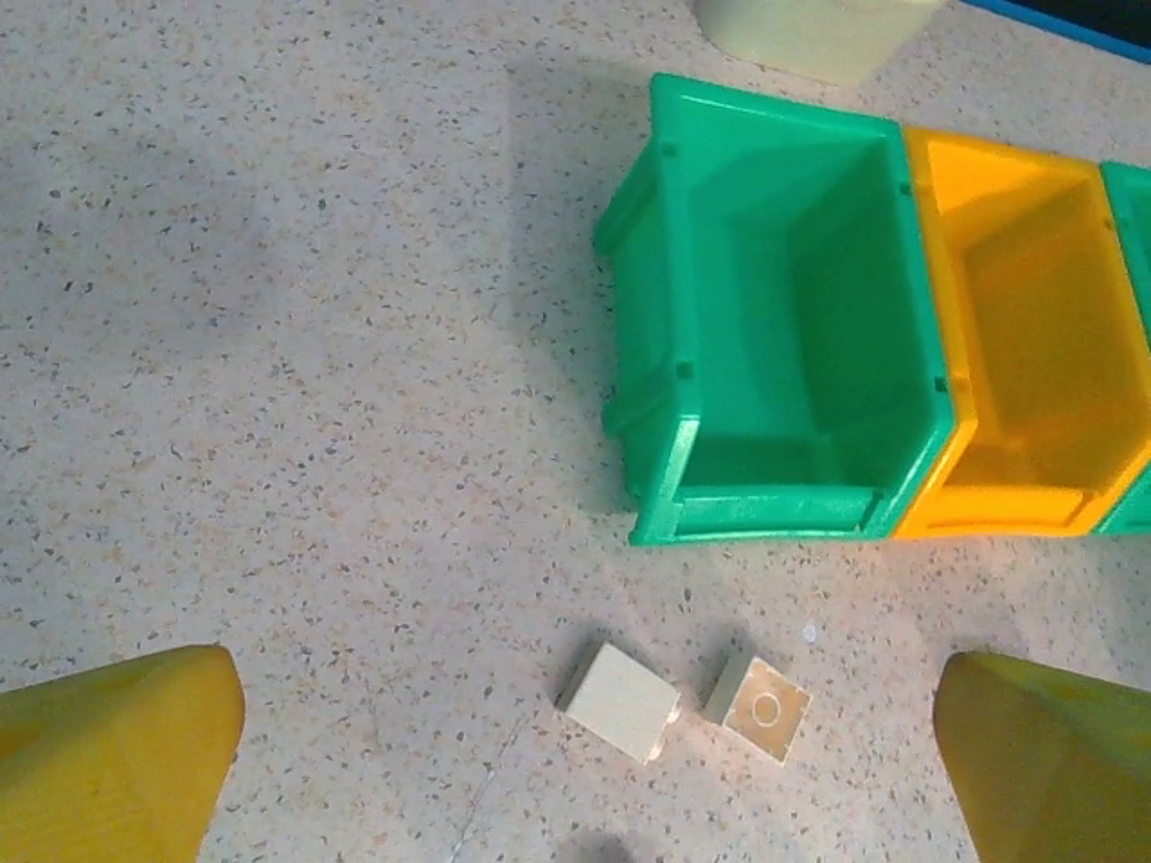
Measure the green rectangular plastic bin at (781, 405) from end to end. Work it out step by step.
Actual size ~ 18.3 cm
Edges: (762, 96), (784, 536)
Size in the image = sqrt((784 - 762)**2 + (536 - 96)**2) = 441 px
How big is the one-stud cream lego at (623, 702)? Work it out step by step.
Actual size ~ 4.2 cm
Edges: (575, 670), (665, 730)
Size in the image = sqrt((665 - 575)**2 + (730 - 670)**2) = 108 px
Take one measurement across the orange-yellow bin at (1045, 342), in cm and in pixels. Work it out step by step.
Actual size ~ 18.2 cm
Edges: (1021, 532), (1031, 151)
Size in the image = sqrt((1031 - 1021)**2 + (532 - 151)**2) = 381 px
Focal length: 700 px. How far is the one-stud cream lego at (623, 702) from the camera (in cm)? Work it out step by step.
Distance = focal length * actual size / size in the image = 700 * 4.2 / 108 = 27.2 cm
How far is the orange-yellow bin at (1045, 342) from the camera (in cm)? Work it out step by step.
Distance = focal length * actual size / size in the image = 700 * 18.2 / 381 = 33.4 cm
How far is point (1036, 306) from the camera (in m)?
0.362
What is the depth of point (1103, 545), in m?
0.388
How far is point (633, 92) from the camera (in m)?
0.370
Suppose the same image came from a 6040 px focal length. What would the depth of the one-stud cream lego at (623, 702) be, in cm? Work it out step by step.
Distance = focal length * actual size / size in the image = 6040 * 4.2 / 108 = 234.9 cm
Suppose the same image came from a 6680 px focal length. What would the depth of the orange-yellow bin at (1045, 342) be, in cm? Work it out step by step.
Distance = focal length * actual size / size in the image = 6680 * 18.2 / 381 = 319.1 cm
